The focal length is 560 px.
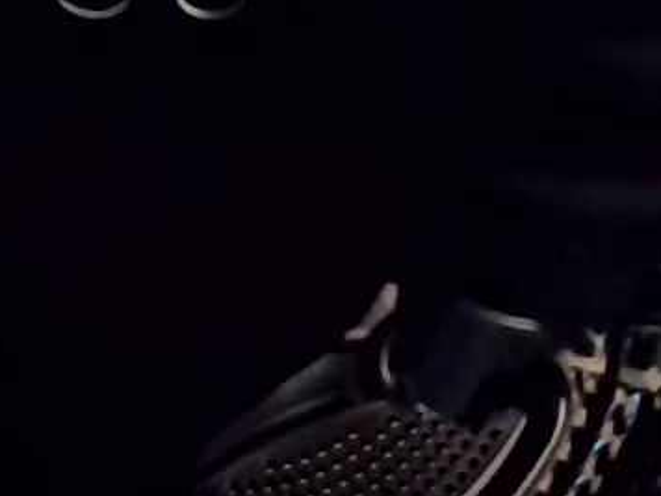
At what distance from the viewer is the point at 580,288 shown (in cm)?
10.4

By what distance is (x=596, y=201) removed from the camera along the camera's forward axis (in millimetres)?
91

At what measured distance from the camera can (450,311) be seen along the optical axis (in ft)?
0.638

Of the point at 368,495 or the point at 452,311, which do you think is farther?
the point at 368,495

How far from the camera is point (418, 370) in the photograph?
0.218 metres

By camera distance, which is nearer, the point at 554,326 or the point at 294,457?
the point at 554,326

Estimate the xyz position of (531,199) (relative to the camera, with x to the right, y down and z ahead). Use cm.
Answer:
(3.3, -0.8, 9.4)

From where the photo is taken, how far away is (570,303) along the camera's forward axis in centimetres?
10.6

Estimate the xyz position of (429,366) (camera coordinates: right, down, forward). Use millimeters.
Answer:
(35, 42, 208)

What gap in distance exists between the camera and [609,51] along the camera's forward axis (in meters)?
0.074

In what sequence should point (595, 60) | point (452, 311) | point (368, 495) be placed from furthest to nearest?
point (368, 495) → point (452, 311) → point (595, 60)

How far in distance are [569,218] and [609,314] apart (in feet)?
0.216

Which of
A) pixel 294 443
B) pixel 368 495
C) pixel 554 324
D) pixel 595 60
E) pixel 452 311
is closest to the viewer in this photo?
pixel 595 60

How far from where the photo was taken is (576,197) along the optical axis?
0.092 meters

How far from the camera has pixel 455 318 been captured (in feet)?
0.659

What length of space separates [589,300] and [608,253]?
1.1cm

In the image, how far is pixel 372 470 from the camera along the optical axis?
453mm

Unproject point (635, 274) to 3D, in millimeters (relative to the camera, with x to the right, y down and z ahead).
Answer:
(82, 6, 156)

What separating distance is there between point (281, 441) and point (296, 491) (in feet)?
0.154

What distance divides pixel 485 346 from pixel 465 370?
0.012 meters

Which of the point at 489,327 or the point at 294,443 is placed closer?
the point at 489,327
